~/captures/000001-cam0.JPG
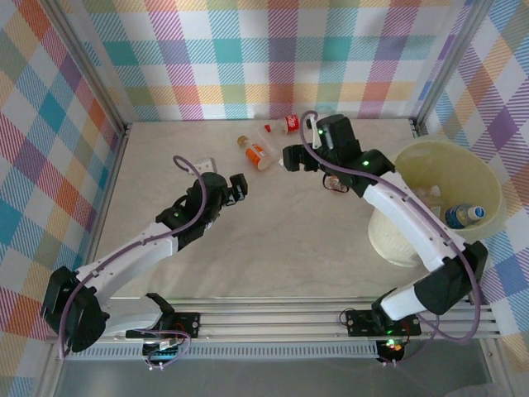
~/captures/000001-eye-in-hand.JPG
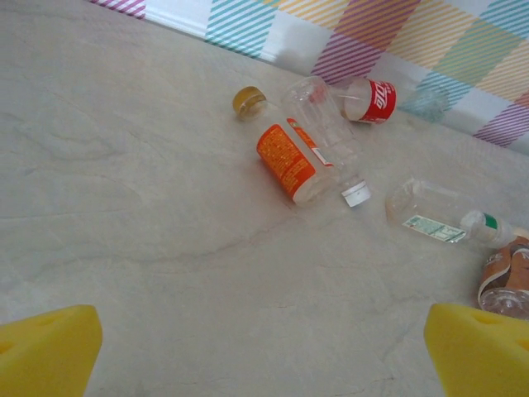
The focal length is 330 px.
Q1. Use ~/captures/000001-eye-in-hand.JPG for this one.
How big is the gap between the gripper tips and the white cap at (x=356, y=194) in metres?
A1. ~0.319 m

